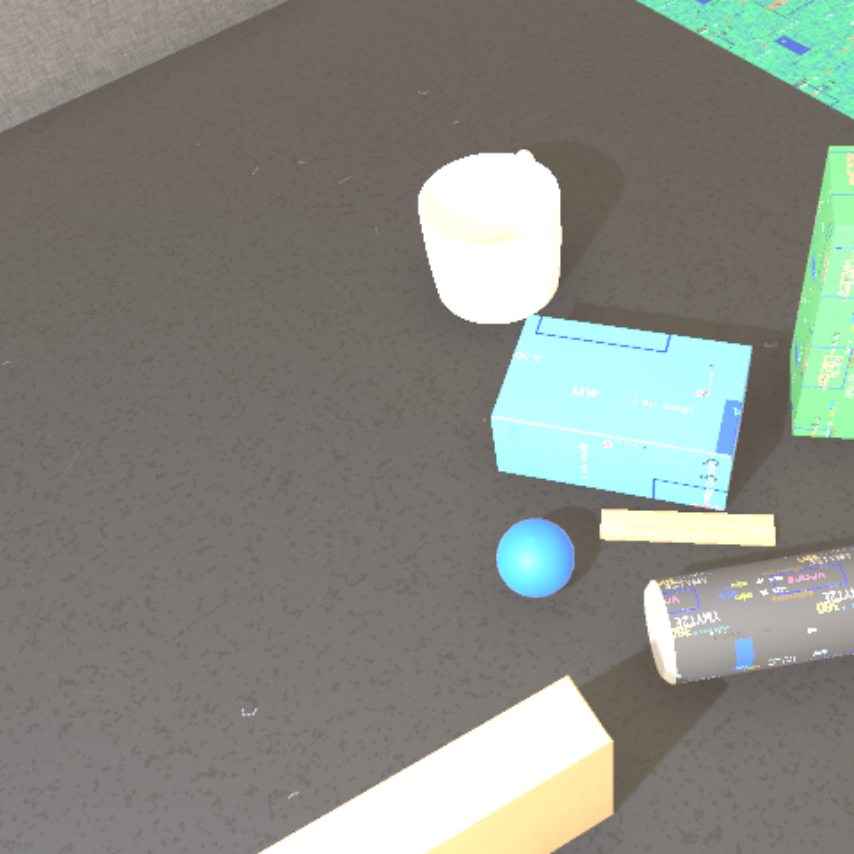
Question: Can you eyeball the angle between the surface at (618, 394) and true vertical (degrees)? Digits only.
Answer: 90

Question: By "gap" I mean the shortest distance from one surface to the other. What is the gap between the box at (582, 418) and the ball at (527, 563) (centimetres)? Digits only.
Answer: 5

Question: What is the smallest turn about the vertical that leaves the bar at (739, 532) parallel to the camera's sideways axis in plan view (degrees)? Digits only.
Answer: 8

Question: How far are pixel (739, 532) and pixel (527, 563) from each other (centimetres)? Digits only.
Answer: 13

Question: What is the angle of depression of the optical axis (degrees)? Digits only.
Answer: 50

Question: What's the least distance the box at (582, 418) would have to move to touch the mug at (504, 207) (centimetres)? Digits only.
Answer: 4

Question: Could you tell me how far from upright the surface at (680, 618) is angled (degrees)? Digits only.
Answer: 74

